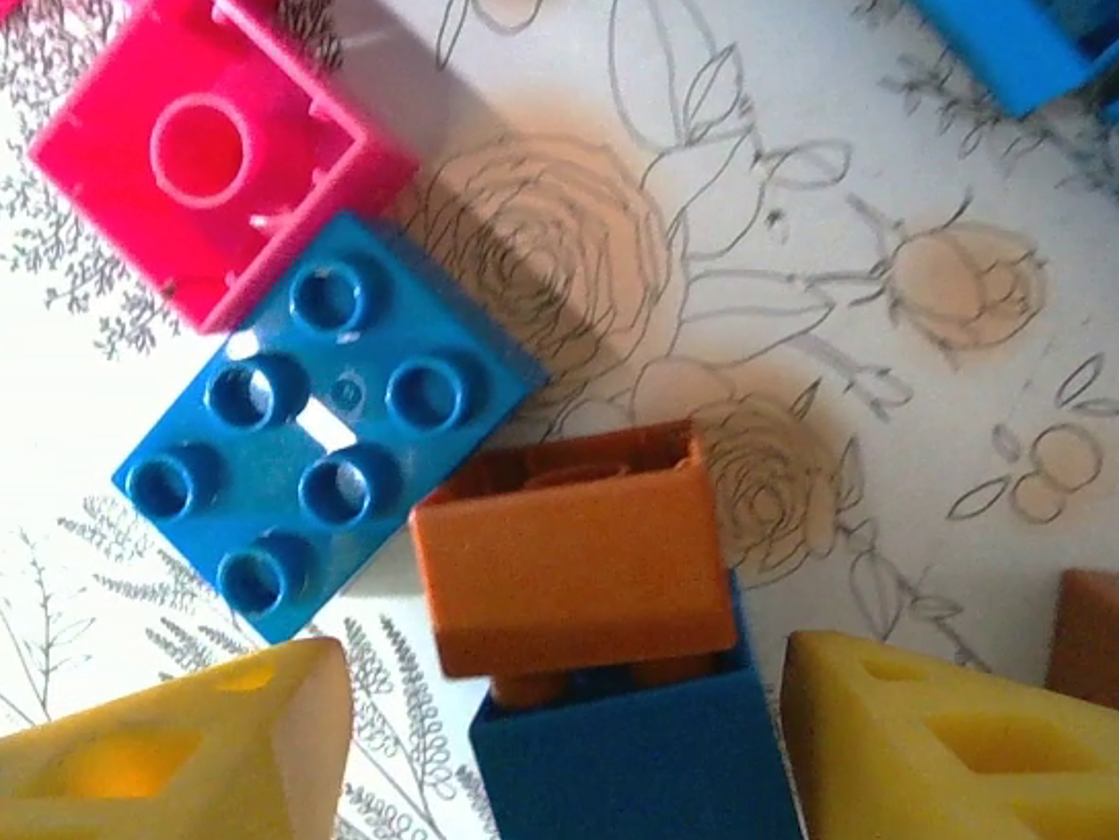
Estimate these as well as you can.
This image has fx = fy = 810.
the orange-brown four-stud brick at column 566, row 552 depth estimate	8.2 cm
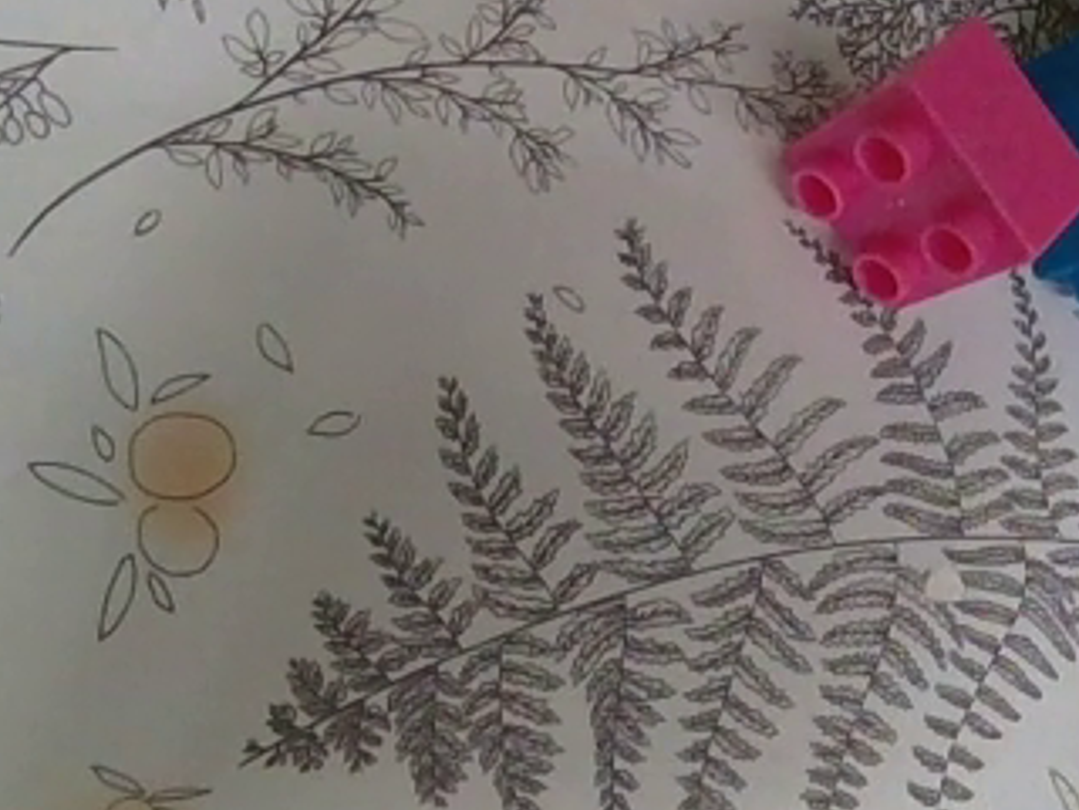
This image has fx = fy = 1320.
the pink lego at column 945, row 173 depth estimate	18.3 cm
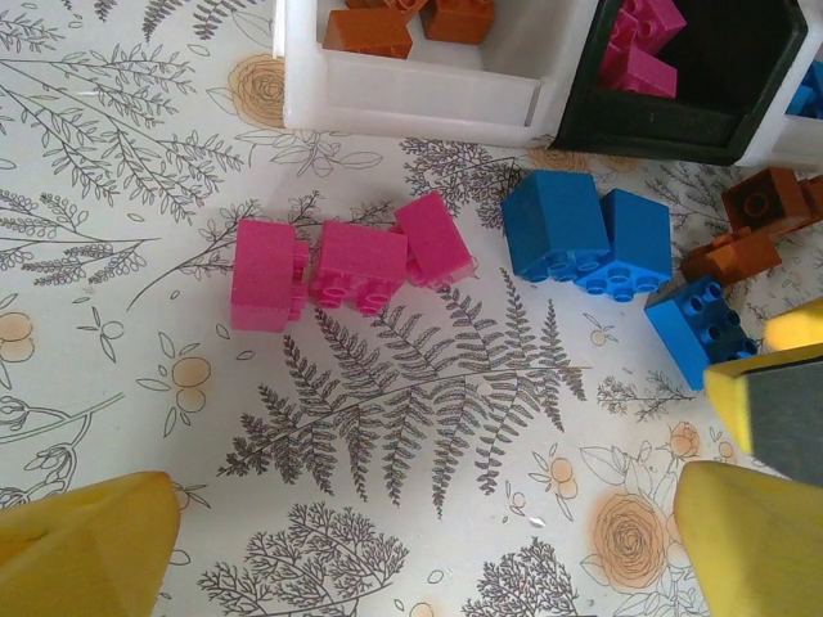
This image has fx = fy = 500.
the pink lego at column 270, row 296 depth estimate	16.5 cm
